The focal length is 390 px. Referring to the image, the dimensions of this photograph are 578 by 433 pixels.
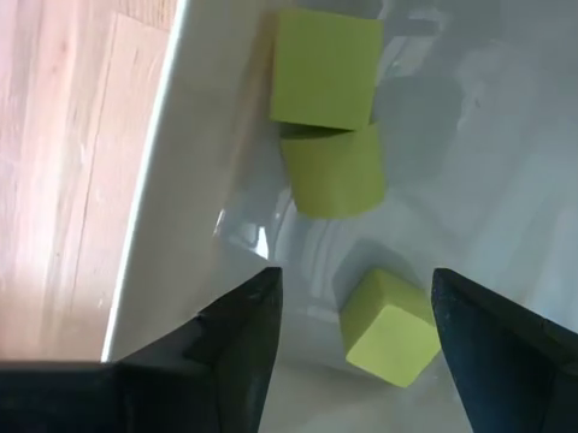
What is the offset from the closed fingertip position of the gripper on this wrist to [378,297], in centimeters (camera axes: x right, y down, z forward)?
(1.3, 1.1, 4.0)

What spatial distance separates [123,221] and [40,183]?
0.03 meters

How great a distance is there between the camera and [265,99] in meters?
0.14

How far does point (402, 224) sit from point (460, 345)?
0.08 m

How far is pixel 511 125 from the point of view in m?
0.14

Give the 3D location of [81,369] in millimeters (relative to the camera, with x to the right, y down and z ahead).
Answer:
(-19, 14, 37)

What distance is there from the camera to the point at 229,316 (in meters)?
0.07

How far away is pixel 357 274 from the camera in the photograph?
17.0 cm

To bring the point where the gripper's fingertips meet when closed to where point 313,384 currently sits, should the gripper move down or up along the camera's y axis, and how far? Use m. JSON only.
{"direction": "down", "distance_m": 0.057}

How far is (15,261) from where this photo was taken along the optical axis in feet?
0.57

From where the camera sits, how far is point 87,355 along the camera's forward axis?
0.19 metres

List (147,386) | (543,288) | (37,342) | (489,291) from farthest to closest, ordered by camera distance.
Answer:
(37,342), (543,288), (489,291), (147,386)

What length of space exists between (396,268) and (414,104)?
7.0 centimetres

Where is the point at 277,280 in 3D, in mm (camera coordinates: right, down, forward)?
(-3, 16, 97)

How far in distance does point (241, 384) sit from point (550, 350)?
53 mm

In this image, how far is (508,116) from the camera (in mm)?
142

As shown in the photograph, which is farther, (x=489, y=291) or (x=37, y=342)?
(x=37, y=342)

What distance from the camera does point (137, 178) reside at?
6.22 inches

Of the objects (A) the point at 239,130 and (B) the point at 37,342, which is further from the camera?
(B) the point at 37,342

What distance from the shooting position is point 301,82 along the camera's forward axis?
111 millimetres

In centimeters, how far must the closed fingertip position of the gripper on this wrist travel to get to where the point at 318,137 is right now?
5.0

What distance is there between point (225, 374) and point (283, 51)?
85 millimetres

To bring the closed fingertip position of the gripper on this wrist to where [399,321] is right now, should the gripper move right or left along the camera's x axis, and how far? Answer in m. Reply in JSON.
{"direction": "right", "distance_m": 0.020}

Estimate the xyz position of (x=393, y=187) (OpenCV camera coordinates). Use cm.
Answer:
(4.2, -1.2, 15.4)

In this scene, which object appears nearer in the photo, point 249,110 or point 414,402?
point 249,110

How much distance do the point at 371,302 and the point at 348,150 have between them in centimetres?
6.3

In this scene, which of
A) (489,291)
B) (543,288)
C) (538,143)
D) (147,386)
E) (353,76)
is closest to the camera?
(147,386)
